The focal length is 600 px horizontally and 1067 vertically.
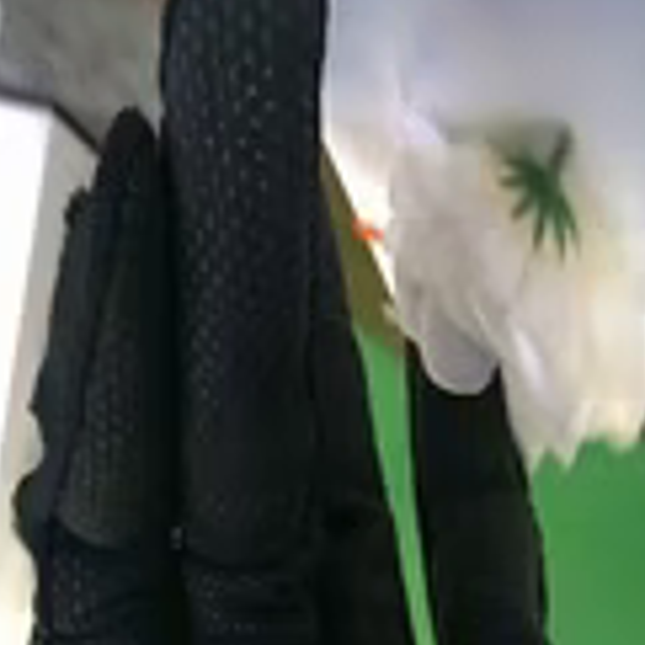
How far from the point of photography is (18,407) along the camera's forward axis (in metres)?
2.750

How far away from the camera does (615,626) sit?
105.4 centimetres

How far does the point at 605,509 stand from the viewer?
3.550ft

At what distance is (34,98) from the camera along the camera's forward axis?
281.4 cm

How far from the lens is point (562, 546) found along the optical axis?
1090mm

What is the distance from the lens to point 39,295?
2.832m

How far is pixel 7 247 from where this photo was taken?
2775 mm

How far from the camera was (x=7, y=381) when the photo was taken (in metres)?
2.686
